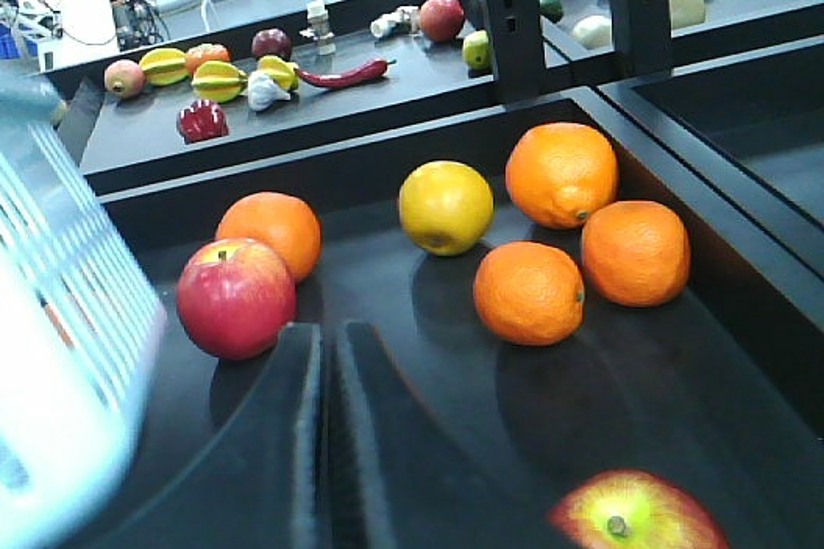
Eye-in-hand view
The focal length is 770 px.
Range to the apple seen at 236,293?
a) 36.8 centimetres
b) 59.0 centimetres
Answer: b
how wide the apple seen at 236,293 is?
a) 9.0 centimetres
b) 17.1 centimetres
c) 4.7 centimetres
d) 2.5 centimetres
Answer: a
